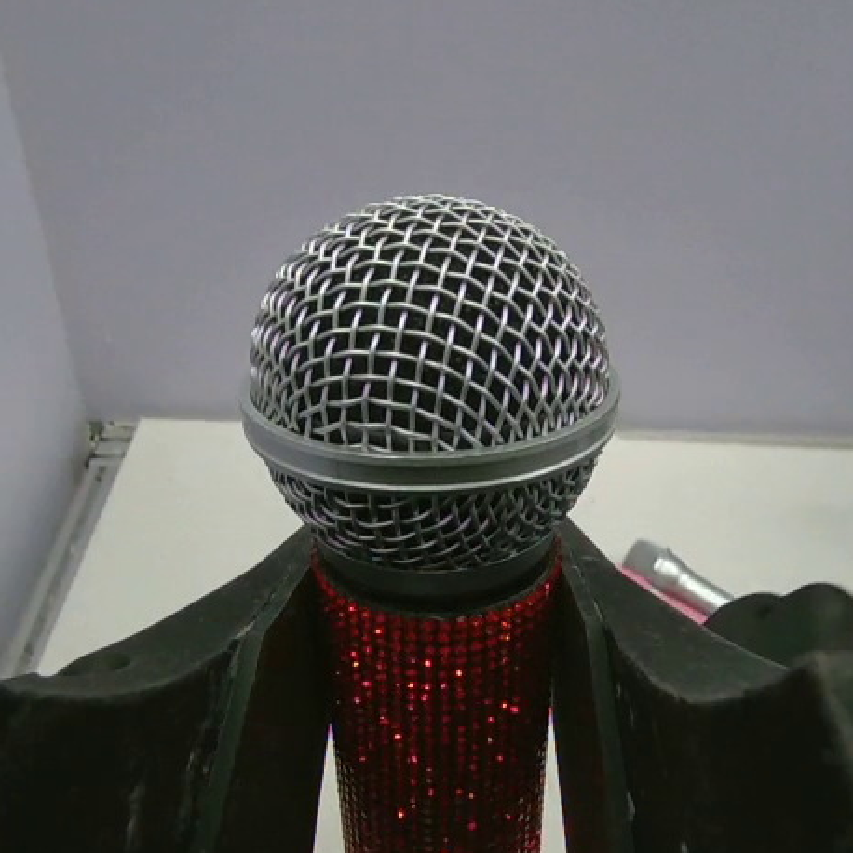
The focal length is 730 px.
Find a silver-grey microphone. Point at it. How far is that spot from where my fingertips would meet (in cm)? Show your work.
Where the fingertips would meet: at (446, 529), depth ≈ 14.9 cm
Silver-grey microphone: at (429, 405), depth ≈ 8.4 cm
Forward = object depth - fingertip depth = 8.4 - 14.9 = -6.5 cm
Right of the fingertips ≈ 0.1 cm
Down from the fingertips ≈ -2.2 cm
Distance = √(forward² + right² + down²) = √((-6.5)² + 0.1² + (-2.2)²) = 6.9 cm
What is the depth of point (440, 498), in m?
0.09
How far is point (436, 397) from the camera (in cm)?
8.3
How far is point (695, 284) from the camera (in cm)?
84.0
